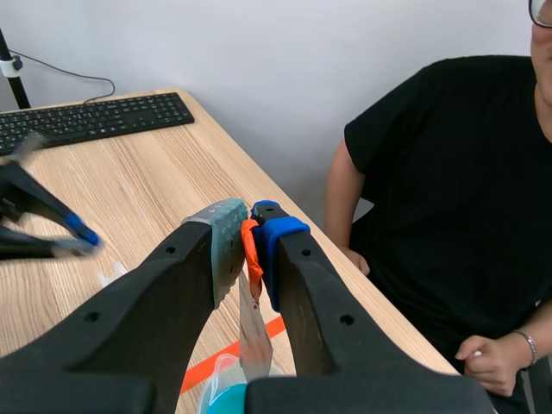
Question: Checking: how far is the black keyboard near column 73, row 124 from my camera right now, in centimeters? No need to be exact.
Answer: I'd estimate 66 centimeters.

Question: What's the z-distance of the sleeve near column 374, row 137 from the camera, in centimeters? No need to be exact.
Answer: Roughly 68 centimeters from the viewpoint.

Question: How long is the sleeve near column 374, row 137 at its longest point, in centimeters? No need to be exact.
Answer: Around 19 centimeters, longest side.

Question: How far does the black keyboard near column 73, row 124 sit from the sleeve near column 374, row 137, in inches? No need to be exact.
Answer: My estimate is 24 inches.

